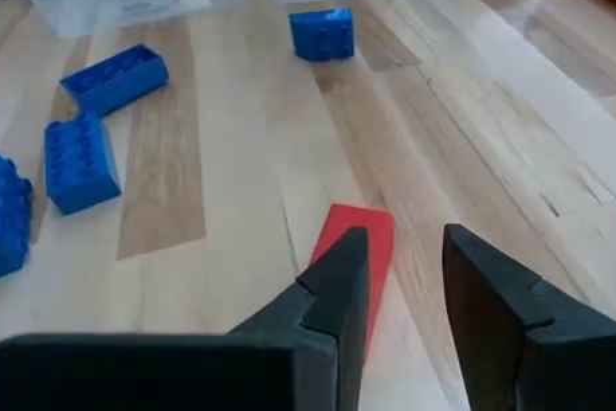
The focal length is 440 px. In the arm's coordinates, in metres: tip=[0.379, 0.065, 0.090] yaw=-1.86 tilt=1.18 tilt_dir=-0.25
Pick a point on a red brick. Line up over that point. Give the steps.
Red brick: at (380, 242)
Going straight down, the gripper lands at: (408, 392)
Offset right in the picture ~ -0.008 m
Offset up in the picture ~ 0.052 m
Picture right, in the arm's axes = (cos(yaw), sin(yaw)) = (cos(-1.86), sin(-1.86)) = (-0.285, -0.958)
Picture up, in the arm's axes = (-sin(yaw), cos(yaw)) = (0.958, -0.285)
Move = offset right * picture right + offset up * picture up = -0.008 * (-0.285, -0.958) + 0.052 * (0.958, -0.285) = (0.052, -0.007) m
Goal = tip + move = (0.379, 0.065) + (0.052, -0.007) = (0.431, 0.058) m
Distance to move = sqrt(0.052**2 + (-0.007)**2) = 0.052 m
Already lined up (within 0.02 m)? 0.052 >= 0.02, so no
